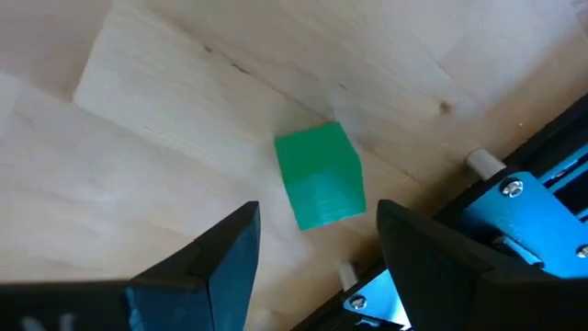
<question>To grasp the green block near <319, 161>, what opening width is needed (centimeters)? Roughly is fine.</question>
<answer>3</answer>
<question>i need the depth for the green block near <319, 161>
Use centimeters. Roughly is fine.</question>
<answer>12</answer>
